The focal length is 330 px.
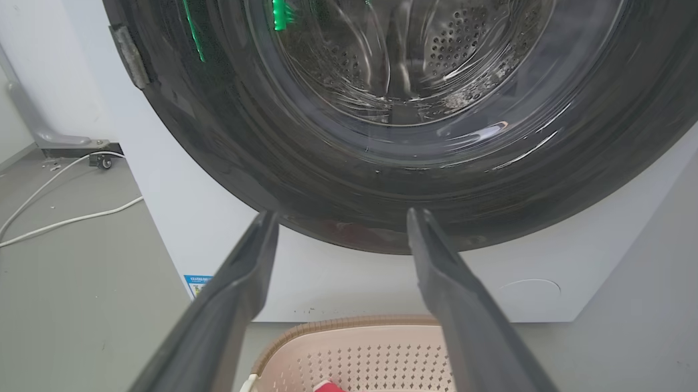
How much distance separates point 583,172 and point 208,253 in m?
0.43

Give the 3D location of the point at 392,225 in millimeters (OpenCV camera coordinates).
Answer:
(45, 31, 342)

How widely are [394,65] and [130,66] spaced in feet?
0.75

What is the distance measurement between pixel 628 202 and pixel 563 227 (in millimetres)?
75

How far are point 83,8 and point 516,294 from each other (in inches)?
23.00

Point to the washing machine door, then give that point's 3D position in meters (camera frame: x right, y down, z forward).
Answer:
[299,167], at (-0.048, -0.027, 0.316)

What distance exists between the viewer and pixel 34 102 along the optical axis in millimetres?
908

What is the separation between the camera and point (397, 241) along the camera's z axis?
13.82 inches

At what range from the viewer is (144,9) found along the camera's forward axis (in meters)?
0.23

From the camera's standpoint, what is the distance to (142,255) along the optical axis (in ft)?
2.27

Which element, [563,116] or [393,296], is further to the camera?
[393,296]

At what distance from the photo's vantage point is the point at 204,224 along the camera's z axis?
39.6 cm

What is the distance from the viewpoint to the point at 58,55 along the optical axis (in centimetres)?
83.1

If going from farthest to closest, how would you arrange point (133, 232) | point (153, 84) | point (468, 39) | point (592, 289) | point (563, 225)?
point (133, 232) > point (592, 289) > point (563, 225) > point (468, 39) > point (153, 84)

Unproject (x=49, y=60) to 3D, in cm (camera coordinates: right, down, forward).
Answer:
(-79.3, -36.0, 84.0)

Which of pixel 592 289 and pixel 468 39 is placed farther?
pixel 592 289

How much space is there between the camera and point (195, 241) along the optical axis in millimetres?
414

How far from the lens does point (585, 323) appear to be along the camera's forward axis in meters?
0.55
